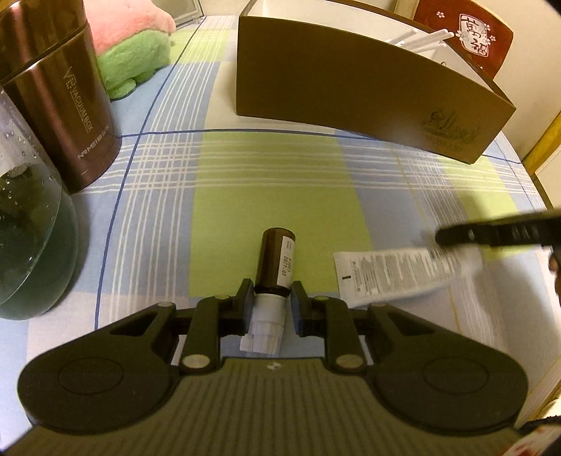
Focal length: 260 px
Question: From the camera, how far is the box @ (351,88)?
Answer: 9.1 in

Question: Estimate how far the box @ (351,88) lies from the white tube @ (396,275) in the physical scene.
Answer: 7.3 in

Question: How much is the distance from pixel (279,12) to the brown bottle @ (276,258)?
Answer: 16.6 in

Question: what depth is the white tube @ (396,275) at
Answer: 7.8 in

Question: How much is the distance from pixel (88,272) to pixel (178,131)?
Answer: 6.7 in

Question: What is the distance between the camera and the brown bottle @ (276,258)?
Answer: 6.0 in

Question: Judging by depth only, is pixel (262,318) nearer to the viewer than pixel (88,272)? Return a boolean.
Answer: true

